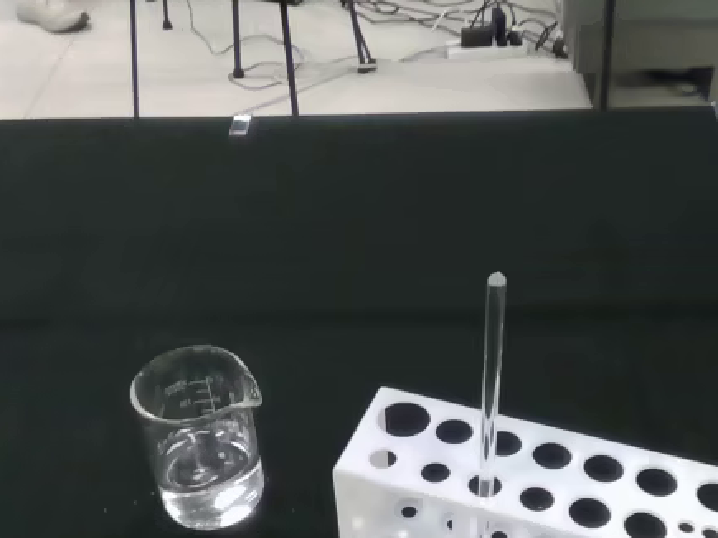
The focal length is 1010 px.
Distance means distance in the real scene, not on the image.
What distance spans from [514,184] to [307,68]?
205.0cm

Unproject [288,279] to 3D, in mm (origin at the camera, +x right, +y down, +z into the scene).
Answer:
(-59, 9, 842)

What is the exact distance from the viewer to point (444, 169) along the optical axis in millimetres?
971

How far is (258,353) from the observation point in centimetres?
76.7

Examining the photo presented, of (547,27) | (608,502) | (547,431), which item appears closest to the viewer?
(608,502)

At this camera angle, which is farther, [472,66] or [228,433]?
[472,66]

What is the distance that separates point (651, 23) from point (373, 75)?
2.520 feet

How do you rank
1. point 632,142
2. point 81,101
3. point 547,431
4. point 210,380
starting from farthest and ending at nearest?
1. point 81,101
2. point 632,142
3. point 210,380
4. point 547,431

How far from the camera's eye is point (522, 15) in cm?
309.3

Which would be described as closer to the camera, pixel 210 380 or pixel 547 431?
pixel 547 431

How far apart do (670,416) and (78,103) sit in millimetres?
2389

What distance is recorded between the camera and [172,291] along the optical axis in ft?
2.745

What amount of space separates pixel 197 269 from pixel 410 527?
0.380 metres

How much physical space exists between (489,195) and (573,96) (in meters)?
1.860

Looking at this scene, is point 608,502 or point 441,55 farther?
point 441,55

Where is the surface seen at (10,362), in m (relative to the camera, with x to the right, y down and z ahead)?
(-0.260, 0.071, 0.778)

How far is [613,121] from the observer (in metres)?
1.029

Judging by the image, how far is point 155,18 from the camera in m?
3.204

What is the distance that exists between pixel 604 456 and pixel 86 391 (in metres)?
0.388

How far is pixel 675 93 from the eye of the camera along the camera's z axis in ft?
8.810

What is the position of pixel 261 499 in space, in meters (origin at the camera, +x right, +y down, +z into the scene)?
(-0.062, 0.148, 0.650)

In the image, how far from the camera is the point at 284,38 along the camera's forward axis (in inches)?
99.47

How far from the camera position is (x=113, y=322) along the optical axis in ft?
2.655
